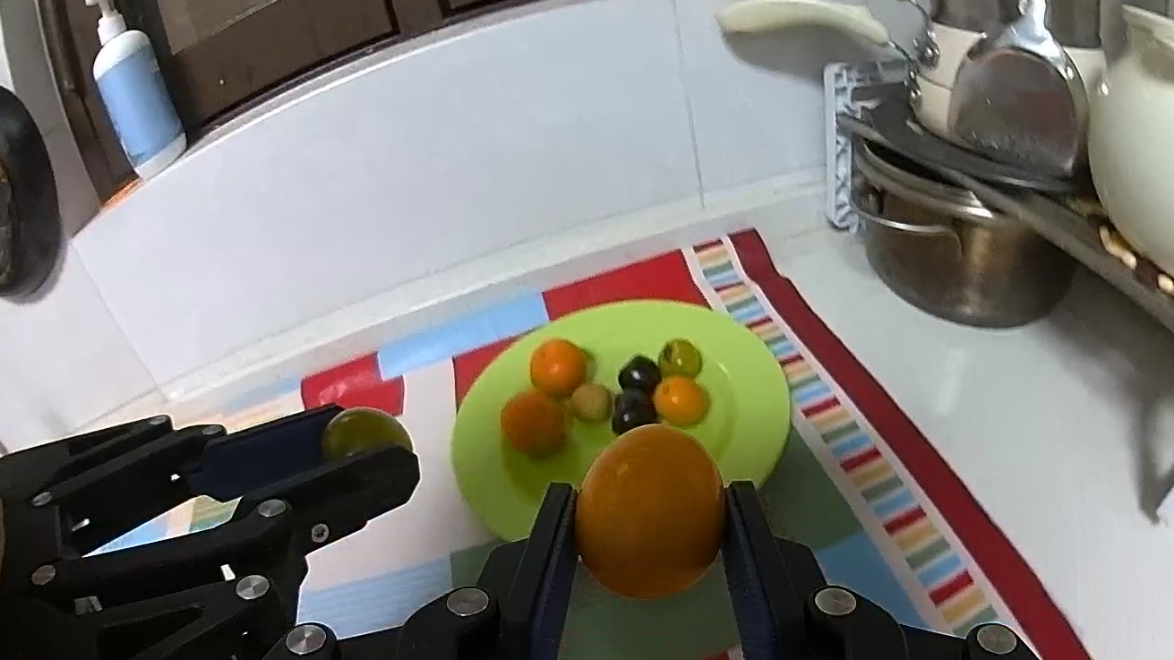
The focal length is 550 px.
Relative to the camera, the orange at x=648, y=502 sits at a depth of 10.5 centimetres.
Edge to edge, the orange at x=648, y=502 spans 3.0 centimetres.
Of the two, the green fruit at x=360, y=430 and the lime-green plate at x=742, y=430, the farther is the lime-green plate.
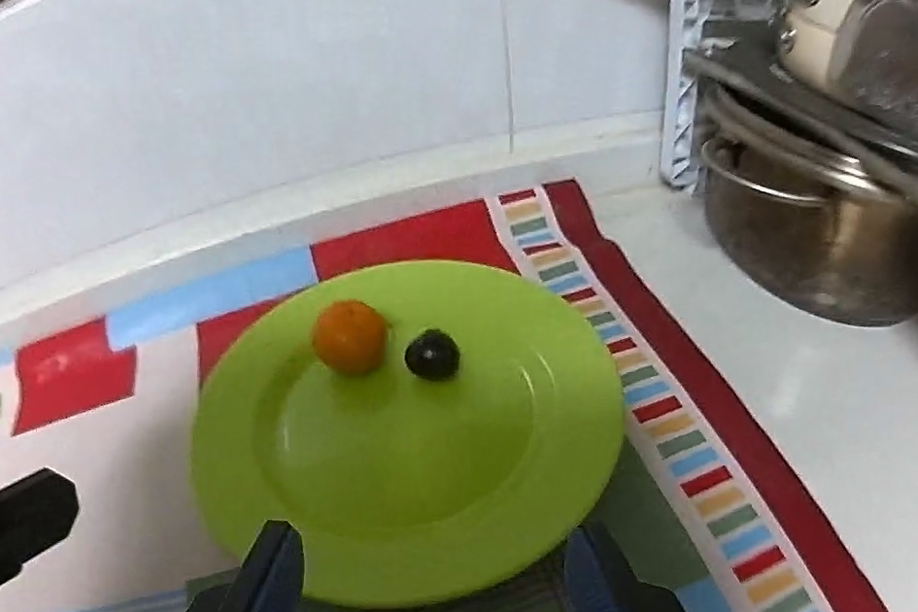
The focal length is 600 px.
Relative to the camera, the green plate at x=417, y=491 sits at a depth of 27.5 centimetres.
Edge to edge, the green plate at x=417, y=491 spans 21.5 centimetres.
